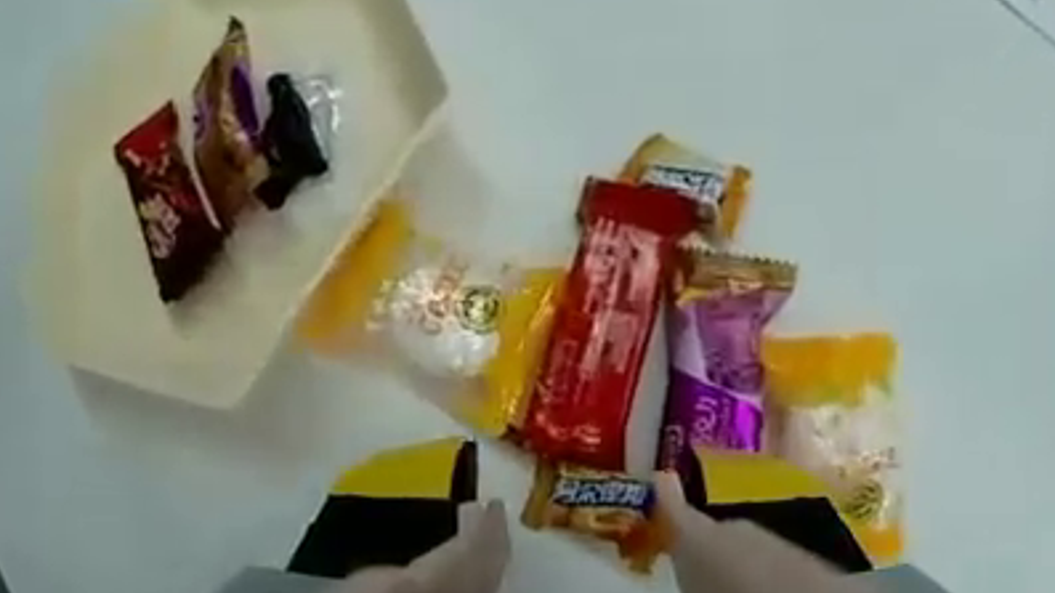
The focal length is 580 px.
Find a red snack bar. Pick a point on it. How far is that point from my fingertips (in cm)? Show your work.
Where the fingertips would meet: pixel (618, 453), depth ~ 12.8 cm
Red snack bar: pixel (631, 227), depth ~ 16.6 cm
Ahead = object depth - fingertip depth = 16.6 - 12.8 = 3.8 cm
Right of the fingertips ~ 0.6 cm
Down from the fingertips ~ -5.3 cm
Straight-line distance = sqrt(ahead**2 + right**2 + down**2) = sqrt(3.8**2 + 0.6**2 + (-5.3)**2) = 6.5 cm
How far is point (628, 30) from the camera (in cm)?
21.3
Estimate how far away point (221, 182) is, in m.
0.164
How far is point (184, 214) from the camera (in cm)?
16.8
